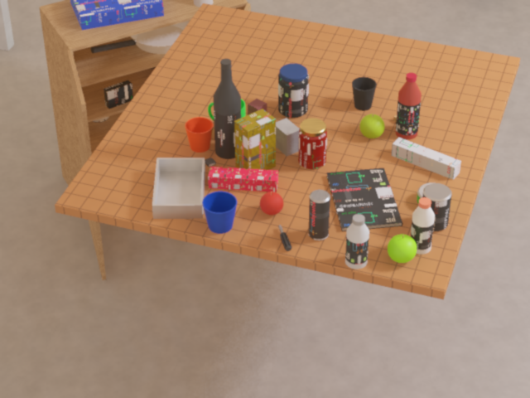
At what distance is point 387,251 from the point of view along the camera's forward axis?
310.0 centimetres

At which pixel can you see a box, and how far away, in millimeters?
(426, 158), 3387 millimeters

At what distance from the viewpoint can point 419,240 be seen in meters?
3.109

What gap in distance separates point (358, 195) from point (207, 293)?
3.661 ft

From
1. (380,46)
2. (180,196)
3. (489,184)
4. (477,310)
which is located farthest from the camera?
(489,184)

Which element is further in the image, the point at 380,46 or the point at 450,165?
the point at 380,46

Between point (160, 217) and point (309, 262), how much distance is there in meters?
0.425

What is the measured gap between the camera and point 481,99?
367.1cm

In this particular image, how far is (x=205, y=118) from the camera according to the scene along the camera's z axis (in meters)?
3.472

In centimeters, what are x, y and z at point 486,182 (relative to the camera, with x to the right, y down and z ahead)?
(85.7, -6.6, 473.6)

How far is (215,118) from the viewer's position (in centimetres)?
338.1

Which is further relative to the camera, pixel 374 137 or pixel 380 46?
pixel 380 46

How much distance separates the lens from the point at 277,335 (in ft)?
13.470

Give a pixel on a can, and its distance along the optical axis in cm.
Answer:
[319, 215], 311.9 cm

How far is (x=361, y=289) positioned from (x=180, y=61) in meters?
1.054

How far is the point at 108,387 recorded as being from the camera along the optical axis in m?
3.929

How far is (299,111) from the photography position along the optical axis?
3582mm

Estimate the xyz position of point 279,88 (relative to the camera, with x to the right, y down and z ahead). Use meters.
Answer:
(0.042, -0.321, 3.557)

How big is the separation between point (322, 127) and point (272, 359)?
3.270ft
